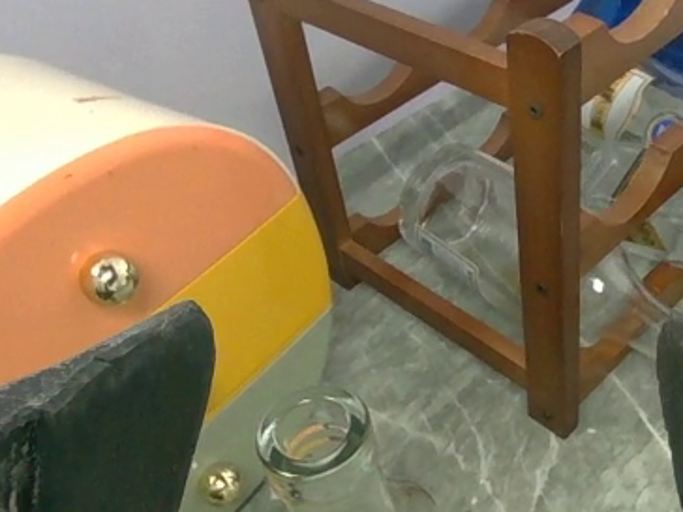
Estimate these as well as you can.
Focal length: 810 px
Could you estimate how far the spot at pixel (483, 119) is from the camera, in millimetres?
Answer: 742
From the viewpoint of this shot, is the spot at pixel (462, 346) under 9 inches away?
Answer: no
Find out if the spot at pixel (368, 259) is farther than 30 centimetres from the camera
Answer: yes
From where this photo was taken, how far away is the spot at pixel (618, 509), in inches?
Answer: 17.5
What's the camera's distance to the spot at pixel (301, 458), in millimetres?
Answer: 219
